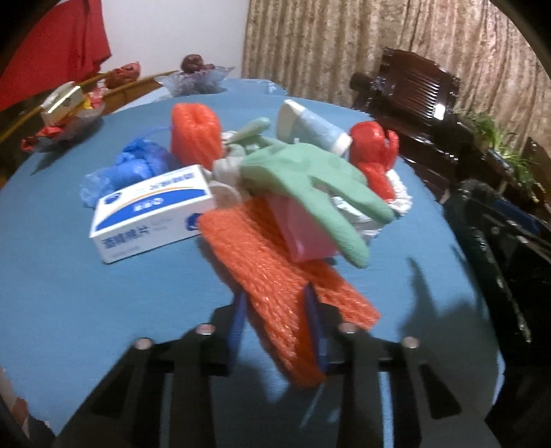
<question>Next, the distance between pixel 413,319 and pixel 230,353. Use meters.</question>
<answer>0.134</answer>
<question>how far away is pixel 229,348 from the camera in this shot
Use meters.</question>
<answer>0.071</answer>
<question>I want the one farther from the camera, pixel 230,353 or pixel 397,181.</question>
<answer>pixel 397,181</answer>
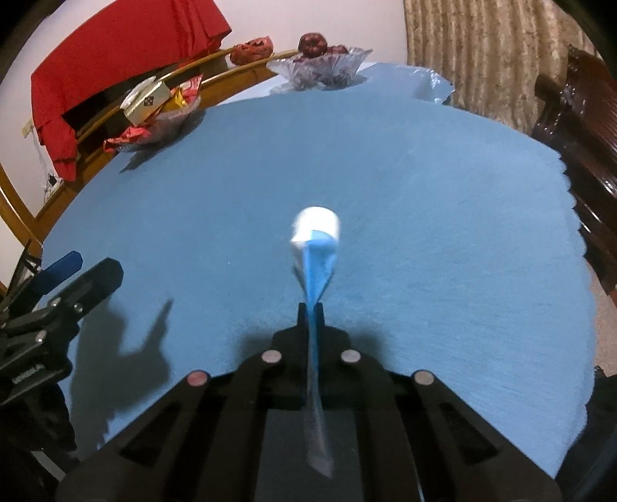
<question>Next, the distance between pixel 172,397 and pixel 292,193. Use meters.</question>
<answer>0.195</answer>
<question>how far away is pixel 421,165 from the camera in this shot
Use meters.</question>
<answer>0.212</answer>
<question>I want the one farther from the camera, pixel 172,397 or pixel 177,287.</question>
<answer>pixel 177,287</answer>
